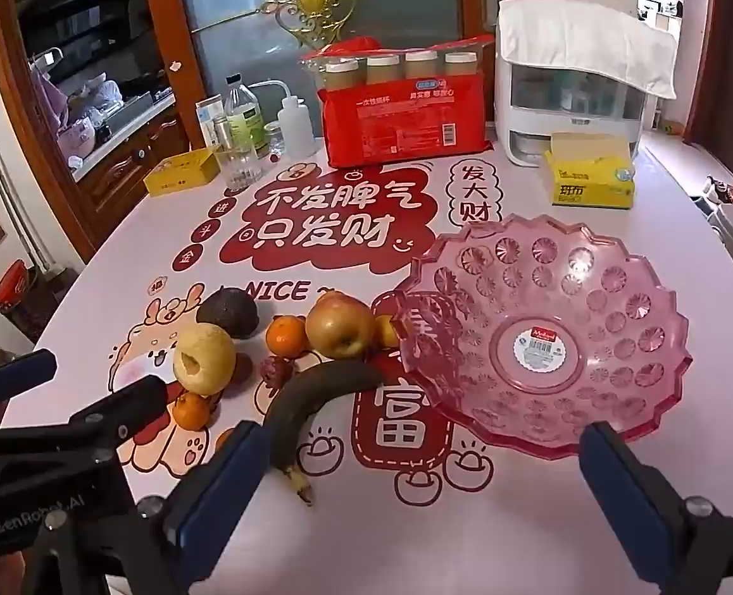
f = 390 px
front-most of pixel (206, 363), pixel (613, 112): pixel (206, 363)
pixel (106, 382) observed depth: 42.6 cm
measured depth of pixel (633, 129): 47.9 cm
nearer item, pixel (368, 183) vs pixel (579, 155): pixel (579, 155)
pixel (178, 528) camera depth: 6.8 cm
